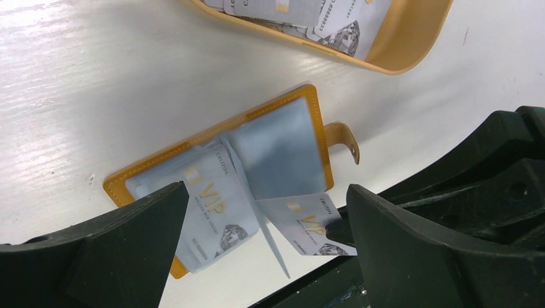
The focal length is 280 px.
Query: If this photo were rotated 180 degrees, which side would the tan tray at pixel 409,30 be on, left or right?
Result: Left
Query: Gust hitting the tan tray at pixel 409,30 on its outward-facing side: would it move right or left in the photo?
Result: Left
